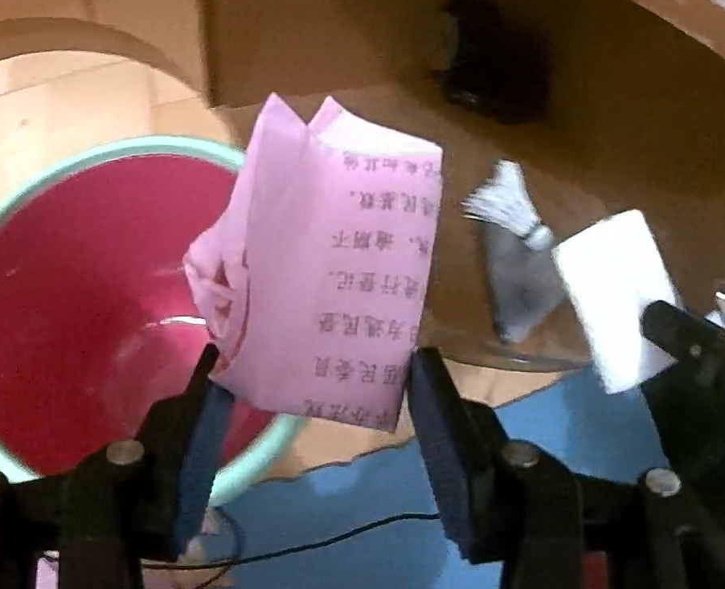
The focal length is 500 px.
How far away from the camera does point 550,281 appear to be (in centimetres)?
43.2

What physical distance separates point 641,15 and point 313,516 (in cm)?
57.7

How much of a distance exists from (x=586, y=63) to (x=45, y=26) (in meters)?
0.783

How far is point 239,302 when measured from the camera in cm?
11.6

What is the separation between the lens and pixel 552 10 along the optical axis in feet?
1.507

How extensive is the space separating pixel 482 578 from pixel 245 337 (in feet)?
1.542

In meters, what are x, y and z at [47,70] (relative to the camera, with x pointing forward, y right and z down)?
(0.629, -0.518, -0.358)

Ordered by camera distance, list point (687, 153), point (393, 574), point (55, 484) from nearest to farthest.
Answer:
point (55, 484) → point (687, 153) → point (393, 574)

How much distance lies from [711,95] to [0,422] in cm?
60.2

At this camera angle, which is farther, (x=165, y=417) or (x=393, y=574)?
(x=393, y=574)

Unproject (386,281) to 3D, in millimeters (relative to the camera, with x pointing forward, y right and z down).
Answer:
(127, 6, -3)

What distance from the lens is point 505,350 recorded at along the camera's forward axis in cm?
44.2

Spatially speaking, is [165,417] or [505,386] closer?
[165,417]

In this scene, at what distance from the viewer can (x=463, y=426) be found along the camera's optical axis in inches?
3.78

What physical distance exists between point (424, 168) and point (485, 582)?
48.0 centimetres

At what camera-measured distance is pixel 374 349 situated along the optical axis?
125 mm

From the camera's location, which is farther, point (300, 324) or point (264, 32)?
point (264, 32)

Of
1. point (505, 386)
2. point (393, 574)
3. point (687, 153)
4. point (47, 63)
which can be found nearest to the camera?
point (687, 153)

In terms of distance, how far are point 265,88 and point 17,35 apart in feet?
1.681

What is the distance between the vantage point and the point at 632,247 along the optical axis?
0.217 metres

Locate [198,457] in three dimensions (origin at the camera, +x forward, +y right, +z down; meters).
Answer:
(0.091, -0.032, 0.033)

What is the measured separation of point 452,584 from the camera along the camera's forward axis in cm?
44.3

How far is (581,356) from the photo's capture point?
44.8 centimetres
